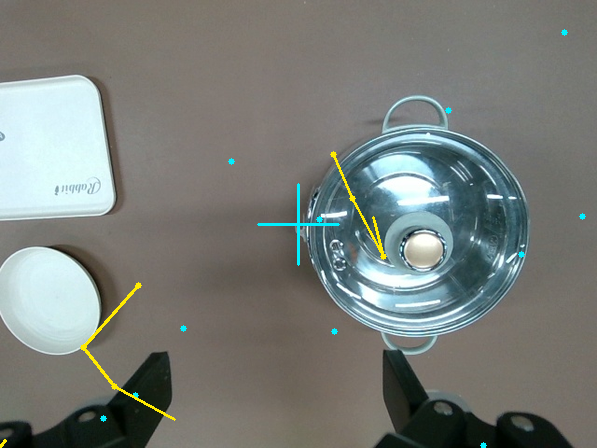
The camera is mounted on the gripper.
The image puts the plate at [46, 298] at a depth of 64.2 cm.
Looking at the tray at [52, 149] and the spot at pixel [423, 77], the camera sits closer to the spot at pixel [423, 77].
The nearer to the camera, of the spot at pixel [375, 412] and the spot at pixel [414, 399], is the spot at pixel [414, 399].
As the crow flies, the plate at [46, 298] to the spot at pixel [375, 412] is 61.0 cm.
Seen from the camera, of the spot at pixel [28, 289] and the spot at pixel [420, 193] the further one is the spot at pixel [28, 289].
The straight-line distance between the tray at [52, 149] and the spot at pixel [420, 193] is 58.4 cm.
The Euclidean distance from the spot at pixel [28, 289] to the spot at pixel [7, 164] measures 22.2 cm.
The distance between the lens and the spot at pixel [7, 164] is 60.2 cm.
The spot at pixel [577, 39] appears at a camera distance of 46.2 cm.
